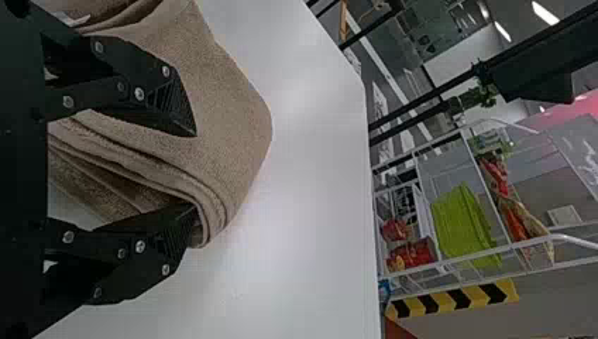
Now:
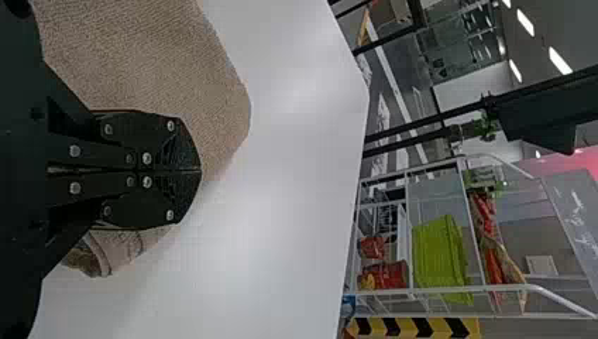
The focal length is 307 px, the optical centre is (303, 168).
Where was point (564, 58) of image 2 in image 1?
[549, 9]
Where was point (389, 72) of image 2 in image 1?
[378, 60]
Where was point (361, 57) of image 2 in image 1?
[348, 50]
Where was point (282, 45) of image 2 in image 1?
[280, 58]
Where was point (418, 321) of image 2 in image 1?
[453, 293]
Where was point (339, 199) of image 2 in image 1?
[356, 184]
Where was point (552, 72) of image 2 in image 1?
[540, 25]
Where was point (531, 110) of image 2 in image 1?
[523, 68]
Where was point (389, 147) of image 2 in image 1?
[392, 132]
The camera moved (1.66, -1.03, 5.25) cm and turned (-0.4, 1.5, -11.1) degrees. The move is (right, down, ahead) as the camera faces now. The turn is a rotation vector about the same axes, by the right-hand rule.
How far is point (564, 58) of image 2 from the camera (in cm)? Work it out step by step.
Match in image 1: (549, 9)
Lens distortion: small
Corrected for the turn = (549, 9) rotated by (0.4, -1.5, 11.1) degrees = (562, 58)
Disparity in x = 562 − 564 = -2 px, too small to triangulate
Depth ≈ 521.1 cm
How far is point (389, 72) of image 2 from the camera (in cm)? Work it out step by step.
Match in image 1: (378, 60)
Lens distortion: small
Corrected for the turn = (378, 60) rotated by (0.4, -1.5, 11.1) degrees = (389, 74)
Disparity in y = 74 − 72 = 2 px, too small to triangulate
Depth ≈ 560.5 cm
